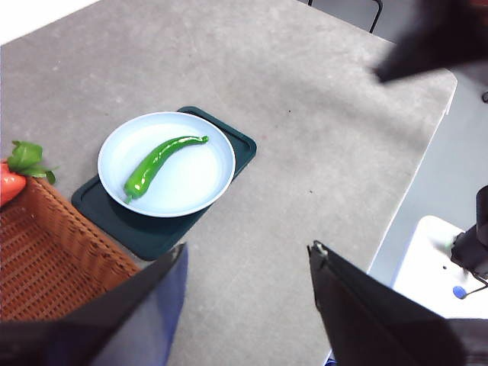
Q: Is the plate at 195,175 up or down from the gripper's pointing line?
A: Down.
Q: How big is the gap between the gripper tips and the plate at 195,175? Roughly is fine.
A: 42 cm.
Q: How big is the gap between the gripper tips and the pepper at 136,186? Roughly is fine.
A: 39 cm.
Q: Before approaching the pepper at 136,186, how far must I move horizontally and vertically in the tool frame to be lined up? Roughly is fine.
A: Left 16 cm / down 10 cm.
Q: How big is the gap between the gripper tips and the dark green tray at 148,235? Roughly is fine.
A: 37 cm.
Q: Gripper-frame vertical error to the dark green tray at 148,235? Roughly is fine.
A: Down 16 cm.
